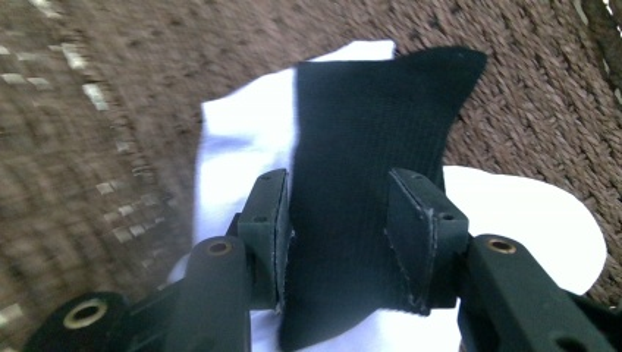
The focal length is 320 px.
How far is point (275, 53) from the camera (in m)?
0.168
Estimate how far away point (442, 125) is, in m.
0.171
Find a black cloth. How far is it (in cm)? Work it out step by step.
Position in the image: (379, 106)
Edges: (374, 310), (391, 61)
Size in pixels = sqrt((391 - 374)**2 + (310 - 61)**2) = 250 px
Real size ~ 12.2 cm
Distance = focal length * real size / size in pixels = 320 * 12.2 / 250 = 15.6 cm
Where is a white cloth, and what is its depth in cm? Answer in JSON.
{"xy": [515, 207], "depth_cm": 17.1}
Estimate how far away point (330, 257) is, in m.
0.146
